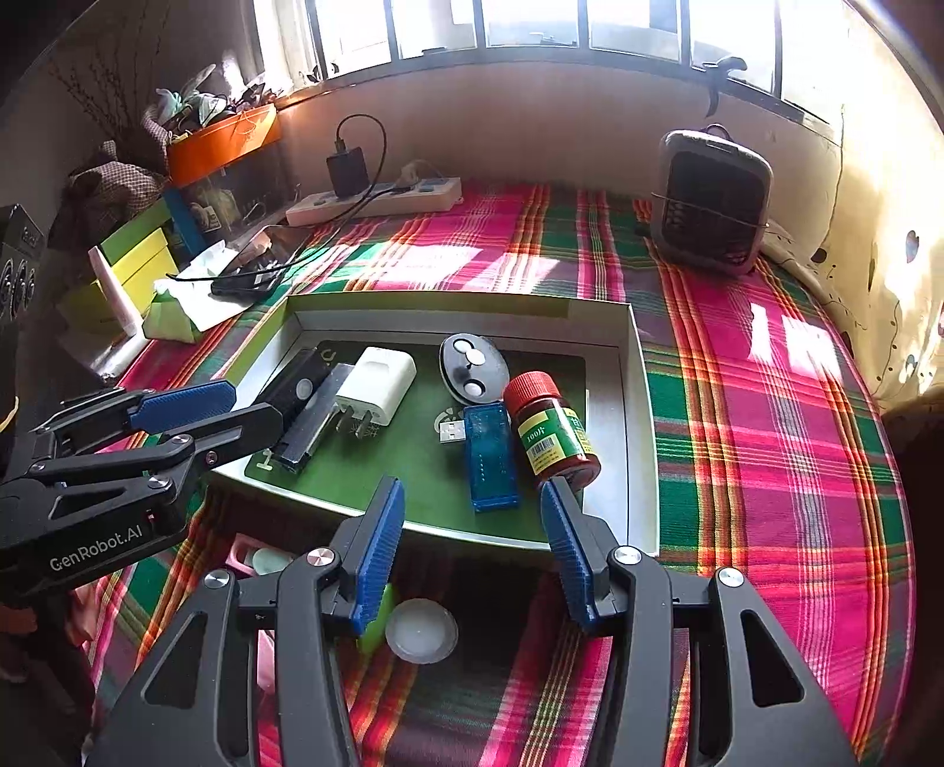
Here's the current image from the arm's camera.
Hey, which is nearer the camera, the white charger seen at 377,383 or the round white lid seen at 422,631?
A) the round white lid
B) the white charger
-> A) the round white lid
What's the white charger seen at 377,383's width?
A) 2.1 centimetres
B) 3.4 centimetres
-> B) 3.4 centimetres
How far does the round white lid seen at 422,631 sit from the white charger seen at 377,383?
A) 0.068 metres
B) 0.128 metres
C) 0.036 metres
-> B) 0.128 metres
